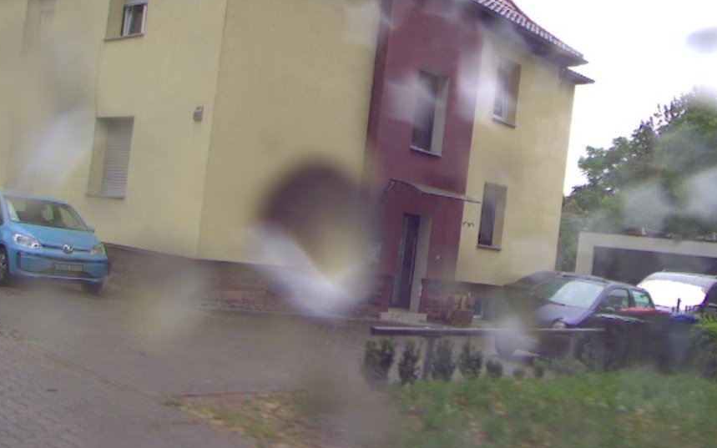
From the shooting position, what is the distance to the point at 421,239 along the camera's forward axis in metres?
18.0

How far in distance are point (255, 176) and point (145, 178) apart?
7.07 ft

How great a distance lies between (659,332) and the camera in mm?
11769

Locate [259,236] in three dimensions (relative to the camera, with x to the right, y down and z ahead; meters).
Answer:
(-1.76, 0.22, 14.91)

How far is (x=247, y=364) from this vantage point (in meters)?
8.88

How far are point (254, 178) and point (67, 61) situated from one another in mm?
5929

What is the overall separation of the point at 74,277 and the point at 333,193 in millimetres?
4998

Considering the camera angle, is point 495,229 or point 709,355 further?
point 495,229

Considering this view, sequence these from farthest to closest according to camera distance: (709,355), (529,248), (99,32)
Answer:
(529,248) > (99,32) > (709,355)

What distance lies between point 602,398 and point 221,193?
8.17 m

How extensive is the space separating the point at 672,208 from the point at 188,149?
3254 cm

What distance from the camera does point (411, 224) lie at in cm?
1790

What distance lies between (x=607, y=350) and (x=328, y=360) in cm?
399

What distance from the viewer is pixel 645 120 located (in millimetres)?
61072

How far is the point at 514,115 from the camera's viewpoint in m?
20.5

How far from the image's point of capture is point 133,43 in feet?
52.8

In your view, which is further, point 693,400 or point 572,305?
point 572,305

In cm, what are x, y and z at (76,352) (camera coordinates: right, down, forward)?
(-277, 122, 832)

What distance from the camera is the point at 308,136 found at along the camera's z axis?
15.6 meters

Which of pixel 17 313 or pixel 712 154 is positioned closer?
pixel 17 313

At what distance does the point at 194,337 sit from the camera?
34.6ft

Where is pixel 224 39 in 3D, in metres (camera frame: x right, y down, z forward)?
(-2.24, -2.98, 14.16)

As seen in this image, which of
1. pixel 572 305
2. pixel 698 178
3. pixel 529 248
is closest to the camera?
pixel 572 305
